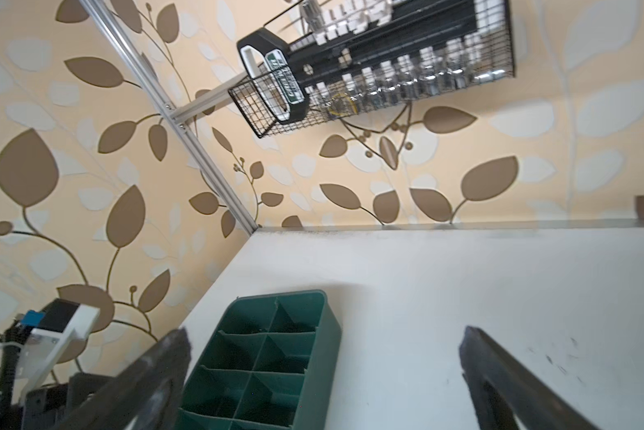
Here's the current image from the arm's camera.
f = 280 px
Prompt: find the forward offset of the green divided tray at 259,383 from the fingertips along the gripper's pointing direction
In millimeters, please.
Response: 201 mm or so.

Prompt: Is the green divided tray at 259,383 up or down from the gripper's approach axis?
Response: You'd move down.

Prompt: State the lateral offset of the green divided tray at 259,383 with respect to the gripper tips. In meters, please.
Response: It comes to 0.100 m to the left.

